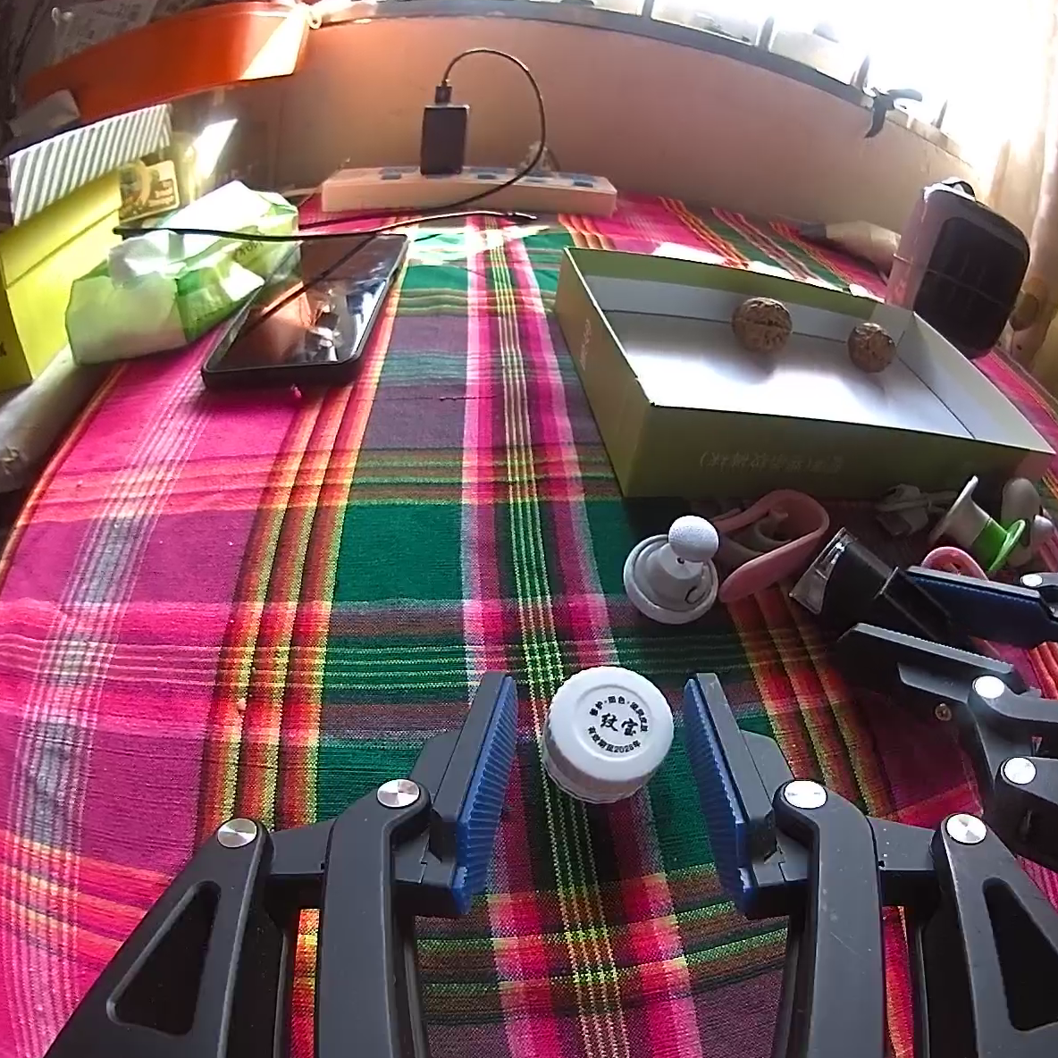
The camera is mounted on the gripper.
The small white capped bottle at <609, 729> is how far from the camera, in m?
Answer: Roughly 0.109 m.
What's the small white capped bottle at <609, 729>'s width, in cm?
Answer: Somewhere near 2.6 cm.
